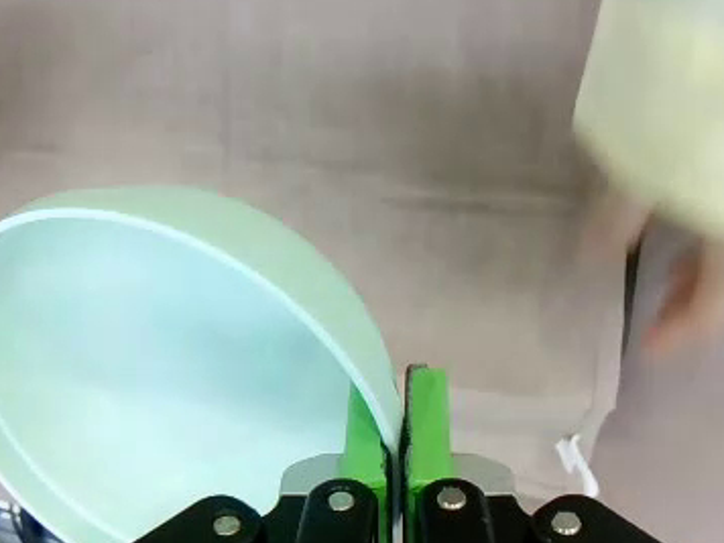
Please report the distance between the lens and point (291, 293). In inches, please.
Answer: 4.5 in
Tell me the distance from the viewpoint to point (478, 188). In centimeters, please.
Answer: 34.6 cm
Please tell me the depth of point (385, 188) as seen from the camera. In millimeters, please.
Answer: 354 mm
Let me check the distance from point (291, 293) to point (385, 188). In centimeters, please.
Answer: 24.5 cm
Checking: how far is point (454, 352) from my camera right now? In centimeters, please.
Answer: 36.5 cm
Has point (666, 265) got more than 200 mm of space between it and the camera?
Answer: Yes
